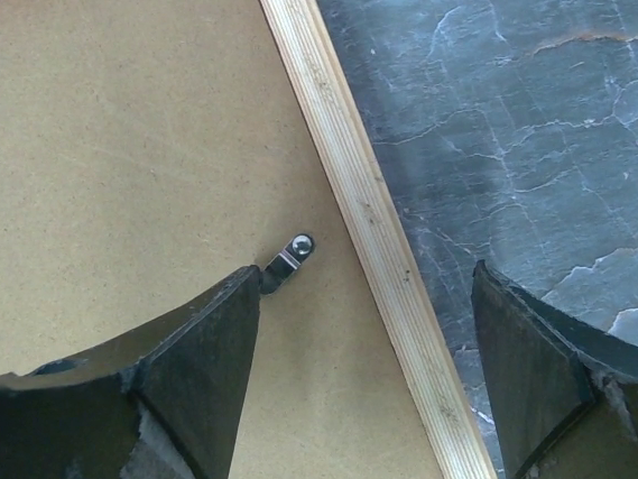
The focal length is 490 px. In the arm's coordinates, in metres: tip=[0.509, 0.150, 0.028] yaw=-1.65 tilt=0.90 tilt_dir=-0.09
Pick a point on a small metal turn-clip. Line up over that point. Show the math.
Small metal turn-clip: at (294, 251)
Going straight down, the gripper lands at: (365, 273)
Offset right in the picture: about -0.023 m
Offset up in the picture: about 0.007 m
Picture right, in the arm's axes = (cos(yaw), sin(yaw)) = (cos(-1.65), sin(-1.65)) = (-0.079, -0.997)
Picture up, in the arm's axes = (-sin(yaw), cos(yaw)) = (0.997, -0.079)
Move = offset right * picture right + offset up * picture up = -0.023 * (-0.079, -0.997) + 0.007 * (0.997, -0.079) = (0.009, 0.022) m
New position = tip + move = (0.509, 0.150) + (0.009, 0.022) = (0.518, 0.172) m
Length of the move = sqrt(0.009^2 + 0.022^2) = 0.024 m
Lined up before moving (within 0.02 m)? 0.024 >= 0.02, so no
